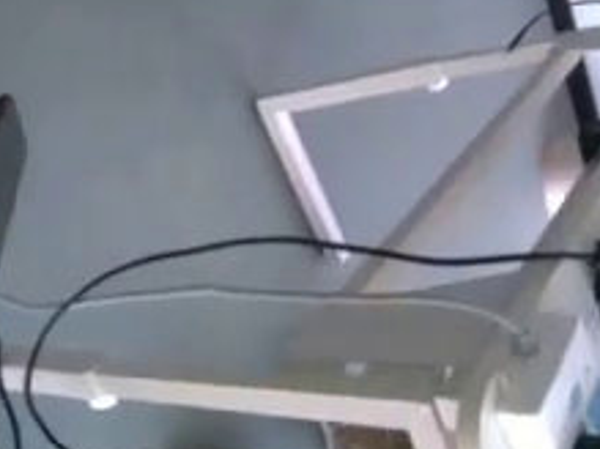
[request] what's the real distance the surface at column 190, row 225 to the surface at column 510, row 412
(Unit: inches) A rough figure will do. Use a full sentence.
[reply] The straight-line distance between the surface at column 190, row 225 and the surface at column 510, row 412 is 38 in.
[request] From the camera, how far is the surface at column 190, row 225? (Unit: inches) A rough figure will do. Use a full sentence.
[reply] The camera is separated from the surface at column 190, row 225 by 58 in.
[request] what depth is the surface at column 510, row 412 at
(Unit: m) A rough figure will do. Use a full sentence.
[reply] In this image, the depth of the surface at column 510, row 412 is roughly 0.58 m.
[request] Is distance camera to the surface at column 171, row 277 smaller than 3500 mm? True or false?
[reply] true
